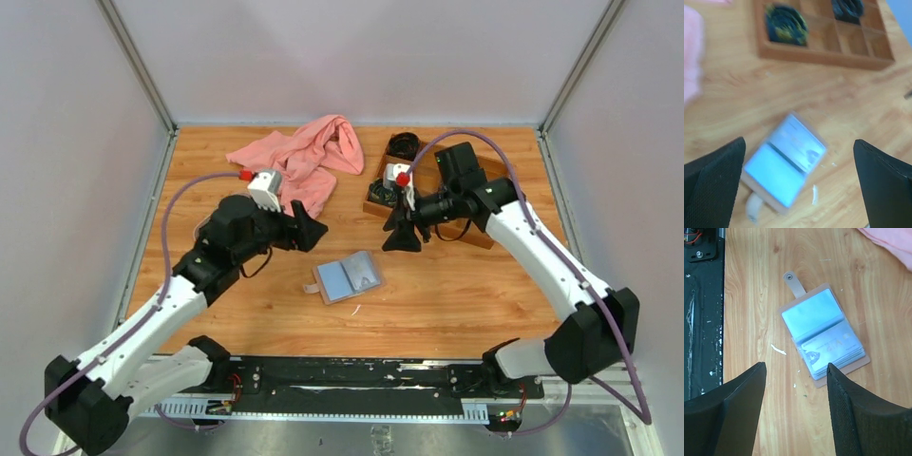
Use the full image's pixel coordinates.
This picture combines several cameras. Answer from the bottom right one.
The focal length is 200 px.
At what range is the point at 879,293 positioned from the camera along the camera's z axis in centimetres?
36.1

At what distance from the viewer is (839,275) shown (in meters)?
0.382

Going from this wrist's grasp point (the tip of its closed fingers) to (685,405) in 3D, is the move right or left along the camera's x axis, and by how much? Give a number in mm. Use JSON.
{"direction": "left", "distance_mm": 39}

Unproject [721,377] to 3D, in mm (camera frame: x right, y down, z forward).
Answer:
(-144, 68, 391)

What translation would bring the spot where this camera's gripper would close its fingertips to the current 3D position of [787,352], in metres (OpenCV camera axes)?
(-0.016, 0.000, 0.224)

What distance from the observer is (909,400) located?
0.320 m

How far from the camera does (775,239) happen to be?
1.388 feet

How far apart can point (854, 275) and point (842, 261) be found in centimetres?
3.8

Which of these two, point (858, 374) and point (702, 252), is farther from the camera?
point (702, 252)

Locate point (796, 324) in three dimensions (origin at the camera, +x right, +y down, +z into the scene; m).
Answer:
(-0.002, -0.031, 0.361)

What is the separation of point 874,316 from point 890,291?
0.055m

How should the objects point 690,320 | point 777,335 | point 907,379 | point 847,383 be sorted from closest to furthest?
point 847,383 → point 907,379 → point 777,335 → point 690,320

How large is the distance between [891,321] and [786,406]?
0.234m

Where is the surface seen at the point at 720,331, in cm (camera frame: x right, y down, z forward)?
(-15.2, -2.0, 40.7)

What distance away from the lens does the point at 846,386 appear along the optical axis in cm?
9.7

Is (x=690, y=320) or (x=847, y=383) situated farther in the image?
(x=690, y=320)

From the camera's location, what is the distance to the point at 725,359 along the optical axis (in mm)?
394

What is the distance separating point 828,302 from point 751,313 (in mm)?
153

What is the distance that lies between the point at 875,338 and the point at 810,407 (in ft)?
0.534

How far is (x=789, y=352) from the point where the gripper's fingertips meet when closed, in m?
0.223

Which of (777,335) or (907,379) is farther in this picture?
(777,335)

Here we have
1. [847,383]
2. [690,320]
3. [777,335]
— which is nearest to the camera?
[847,383]

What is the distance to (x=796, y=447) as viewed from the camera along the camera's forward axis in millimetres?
340

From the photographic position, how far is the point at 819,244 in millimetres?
402

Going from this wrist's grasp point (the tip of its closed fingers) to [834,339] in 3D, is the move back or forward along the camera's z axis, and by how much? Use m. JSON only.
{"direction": "forward", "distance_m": 0.194}

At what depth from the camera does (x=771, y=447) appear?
1.140 feet

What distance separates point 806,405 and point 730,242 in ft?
1.222
